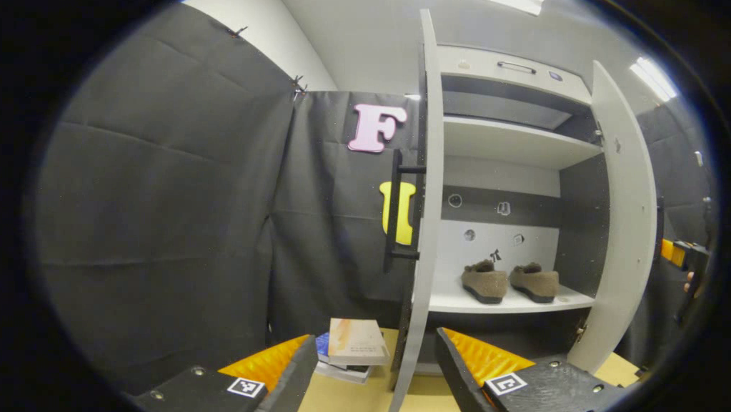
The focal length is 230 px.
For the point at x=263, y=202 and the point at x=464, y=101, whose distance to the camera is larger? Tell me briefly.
The point at x=263, y=202 is the more distant one.

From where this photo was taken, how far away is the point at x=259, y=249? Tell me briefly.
105.4 cm or so.

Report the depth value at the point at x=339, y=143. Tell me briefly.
I'd estimate 122.3 cm.

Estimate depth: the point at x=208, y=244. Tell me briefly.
Its depth is about 75.1 cm.

